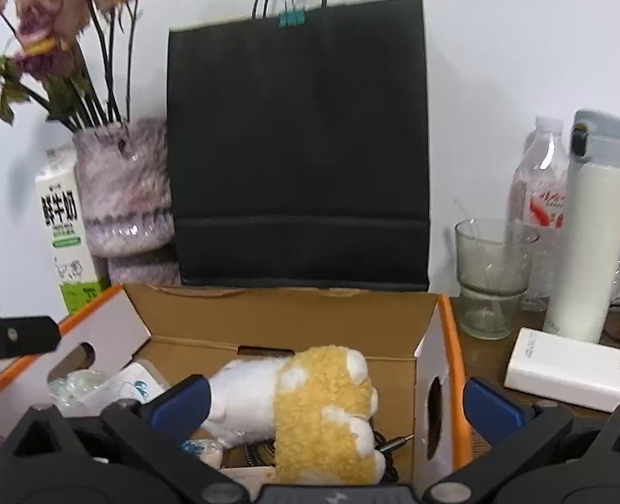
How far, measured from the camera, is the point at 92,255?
45.7cm

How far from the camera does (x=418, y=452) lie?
225 millimetres

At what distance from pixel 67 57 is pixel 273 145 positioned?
23.0 centimetres

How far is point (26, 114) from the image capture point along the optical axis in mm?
516

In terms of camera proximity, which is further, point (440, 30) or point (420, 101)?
point (440, 30)

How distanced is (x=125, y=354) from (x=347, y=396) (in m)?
0.265

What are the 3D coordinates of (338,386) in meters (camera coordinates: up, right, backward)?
(-0.076, 0.016, -0.210)

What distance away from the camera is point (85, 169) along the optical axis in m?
0.375

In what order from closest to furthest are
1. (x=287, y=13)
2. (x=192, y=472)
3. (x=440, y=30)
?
(x=192, y=472) → (x=287, y=13) → (x=440, y=30)

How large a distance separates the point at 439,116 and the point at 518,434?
0.403 m

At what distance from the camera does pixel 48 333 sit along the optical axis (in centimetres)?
16.4

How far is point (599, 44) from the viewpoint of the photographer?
325 millimetres

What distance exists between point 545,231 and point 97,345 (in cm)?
47.6

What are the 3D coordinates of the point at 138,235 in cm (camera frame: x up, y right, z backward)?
(2.0, -18.8, -39.9)

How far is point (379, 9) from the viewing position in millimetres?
284

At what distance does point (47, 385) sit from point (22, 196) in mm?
488

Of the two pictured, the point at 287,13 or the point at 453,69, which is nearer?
the point at 287,13

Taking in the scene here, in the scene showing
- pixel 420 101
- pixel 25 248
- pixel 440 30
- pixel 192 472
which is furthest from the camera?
pixel 25 248

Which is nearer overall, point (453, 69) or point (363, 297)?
point (363, 297)

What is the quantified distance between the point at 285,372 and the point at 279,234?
6.76 inches

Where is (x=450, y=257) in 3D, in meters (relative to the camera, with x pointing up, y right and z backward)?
(-0.005, 0.172, -0.456)

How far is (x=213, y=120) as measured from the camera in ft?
1.159

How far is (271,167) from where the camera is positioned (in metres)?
0.357
